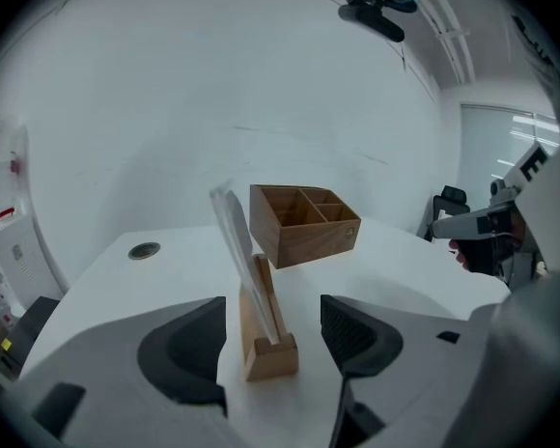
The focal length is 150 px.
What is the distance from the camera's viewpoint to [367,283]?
0.207 metres

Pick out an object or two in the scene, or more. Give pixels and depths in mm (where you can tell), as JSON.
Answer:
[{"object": "round grommet", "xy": [145, 252], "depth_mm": 213}, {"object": "wooden box", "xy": [304, 223]}, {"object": "white table", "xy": [401, 262], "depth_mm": 269}]

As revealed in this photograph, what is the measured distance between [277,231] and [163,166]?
468mm

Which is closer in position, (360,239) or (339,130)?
(360,239)

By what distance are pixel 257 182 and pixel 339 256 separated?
1.321ft

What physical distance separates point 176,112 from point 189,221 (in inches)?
15.13

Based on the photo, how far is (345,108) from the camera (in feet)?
1.908

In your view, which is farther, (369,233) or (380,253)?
(369,233)

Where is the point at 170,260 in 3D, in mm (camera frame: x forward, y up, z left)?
(209, -61, 187)

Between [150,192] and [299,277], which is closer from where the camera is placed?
[299,277]

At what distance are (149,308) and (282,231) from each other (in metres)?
0.202

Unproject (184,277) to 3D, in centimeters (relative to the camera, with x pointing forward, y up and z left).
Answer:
(18.0, -7.7, 13.7)

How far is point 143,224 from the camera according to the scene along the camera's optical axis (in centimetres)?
41.3

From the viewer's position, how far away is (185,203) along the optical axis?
0.460m

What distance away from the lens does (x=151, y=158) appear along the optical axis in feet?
1.192

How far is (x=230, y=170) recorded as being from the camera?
488mm

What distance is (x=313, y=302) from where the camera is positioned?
0.169m

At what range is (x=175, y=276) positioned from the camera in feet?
0.585
